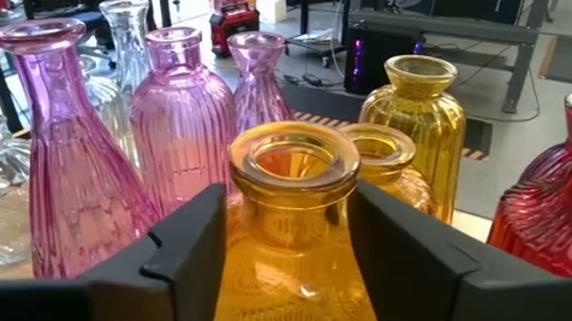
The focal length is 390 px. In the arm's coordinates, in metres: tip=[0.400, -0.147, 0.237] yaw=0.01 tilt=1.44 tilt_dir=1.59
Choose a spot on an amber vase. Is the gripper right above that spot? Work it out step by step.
Amber vase: at (292, 303)
Spot straight below the gripper: (295, 198)
Error right in the picture ≈ -0.002 m
Error up in the picture ≈ -0.021 m
Picture right, in the arm's axes = (cos(yaw), sin(yaw)) = (cos(0.01), sin(0.01)) = (1.000, 0.010)
Picture up, in the arm's axes = (-sin(yaw), cos(yaw)) = (-0.010, 1.000)
Move = error right × picture right + error up × picture up = -0.002 × (1.000, 0.010) + (-0.021) × (-0.010, 1.000) = (-0.002, -0.021) m
Target = tip + move = (0.400, -0.147) + (-0.002, -0.021) = (0.398, -0.168) m
Distance to move = √((-0.002)² + (-0.021)²) = 0.021 m
Lined up (within 0.02 m)? 0.021 ≥ 0.02, so no
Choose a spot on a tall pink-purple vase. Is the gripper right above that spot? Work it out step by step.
Tall pink-purple vase: at (183, 105)
Spot straight below the gripper: (295, 198)
Error right in the picture ≈ -0.052 m
Error up in the picture ≈ 0.107 m
Picture right, in the arm's axes = (cos(yaw), sin(yaw)) = (cos(0.01), sin(0.01)) = (1.000, 0.010)
Picture up, in the arm's axes = (-sin(yaw), cos(yaw)) = (-0.010, 1.000)
Move = error right × picture right + error up × picture up = -0.052 × (1.000, 0.010) + 0.107 × (-0.010, 1.000) = (-0.053, 0.106) m
Target = tip + move = (0.400, -0.147) + (-0.053, 0.106) = (0.347, -0.041) m
Distance to move = √((-0.053)² + 0.106²) = 0.119 m
Lined up (within 0.02 m)? 0.119 ≥ 0.02, so no
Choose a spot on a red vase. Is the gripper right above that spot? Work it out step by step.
Red vase: at (562, 226)
Spot straight below the gripper: (295, 198)
Error right in the picture ≈ 0.083 m
Error up in the picture ≈ 0.004 m
Picture right, in the arm's axes = (cos(yaw), sin(yaw)) = (cos(0.01), sin(0.01)) = (1.000, 0.010)
Picture up, in the arm's axes = (-sin(yaw), cos(yaw)) = (-0.010, 1.000)
Move = error right × picture right + error up × picture up = 0.083 × (1.000, 0.010) + 0.004 × (-0.010, 1.000) = (0.083, 0.005) m
Target = tip + move = (0.400, -0.147) + (0.083, 0.005) = (0.483, -0.142) m
Distance to move = √(0.083² + 0.005²) = 0.083 m
Lined up (within 0.02 m)? 0.083 ≥ 0.02, so no
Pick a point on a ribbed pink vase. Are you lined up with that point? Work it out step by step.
Ribbed pink vase: at (255, 46)
Spot straight below the gripper: (295, 198)
Error right in the picture ≈ -0.011 m
Error up in the picture ≈ 0.158 m
Picture right, in the arm's axes = (cos(yaw), sin(yaw)) = (cos(0.01), sin(0.01)) = (1.000, 0.010)
Picture up, in the arm's axes = (-sin(yaw), cos(yaw)) = (-0.010, 1.000)
Move = error right × picture right + error up × picture up = -0.011 × (1.000, 0.010) + 0.158 × (-0.010, 1.000) = (-0.013, 0.158) m
Target = tip + move = (0.400, -0.147) + (-0.013, 0.158) = (0.387, 0.011) m
Distance to move = √((-0.013)² + 0.158²) = 0.159 m
Lined up (within 0.02 m)? 0.159 ≥ 0.02, so no
